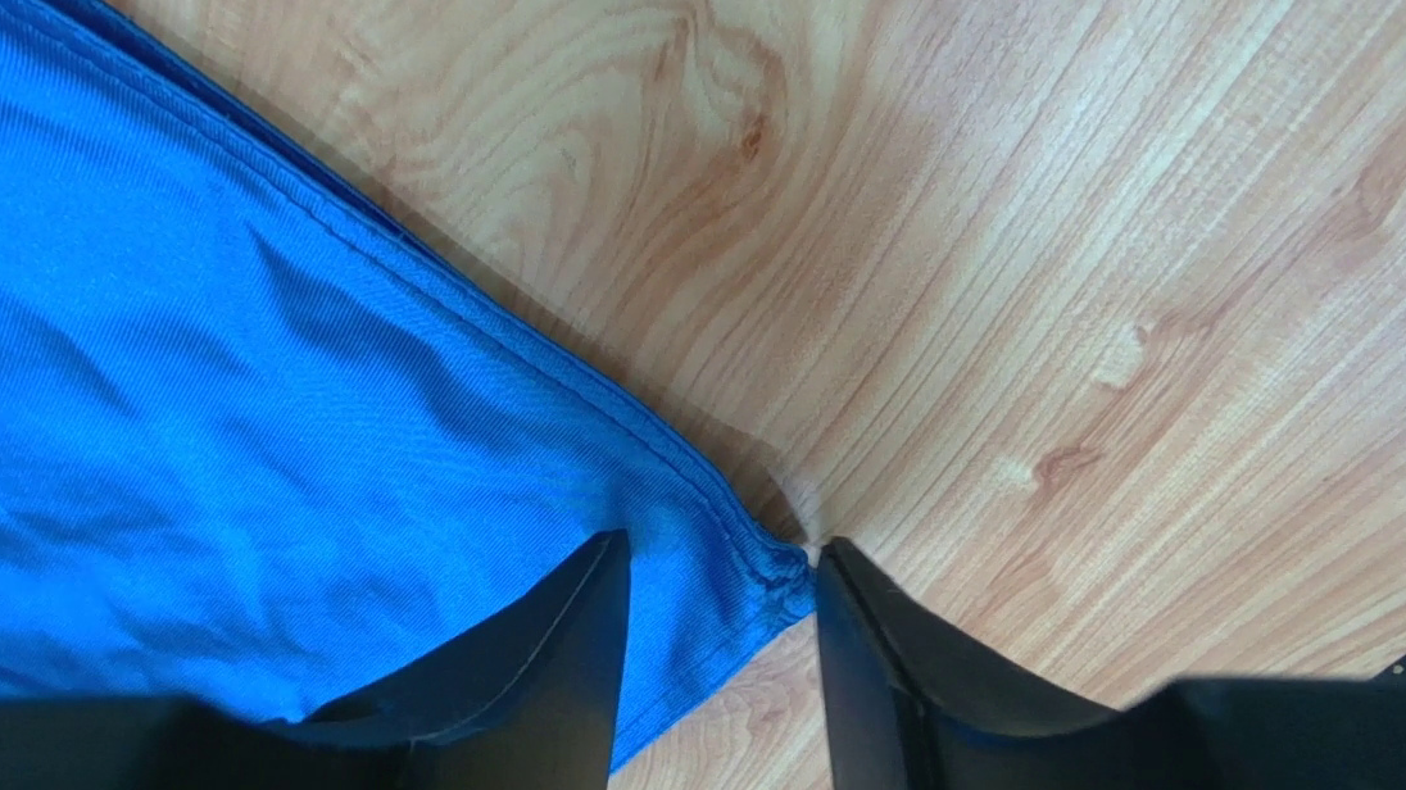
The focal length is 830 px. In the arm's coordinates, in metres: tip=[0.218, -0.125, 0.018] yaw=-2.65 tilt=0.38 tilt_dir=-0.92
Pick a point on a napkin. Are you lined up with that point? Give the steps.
Napkin: at (200, 423)
Spot straight below the gripper: (719, 541)
Offset right in the image ≈ -0.094 m
Offset up in the image ≈ 0.022 m
Image right, in the arm's axes = (cos(yaw), sin(yaw)) = (cos(-2.65), sin(-2.65)) = (-0.882, -0.472)
Image up, in the arm's axes = (-sin(yaw), cos(yaw)) = (0.472, -0.882)
Move = offset right * image right + offset up * image up = -0.094 * (-0.882, -0.472) + 0.022 * (0.472, -0.882) = (0.093, 0.025) m
Target = tip + move = (0.218, -0.125) + (0.093, 0.025) = (0.311, -0.100) m
Length of the move = sqrt(0.093^2 + 0.025^2) = 0.096 m
Lined up (within 0.02 m)? 0.096 >= 0.02, so no
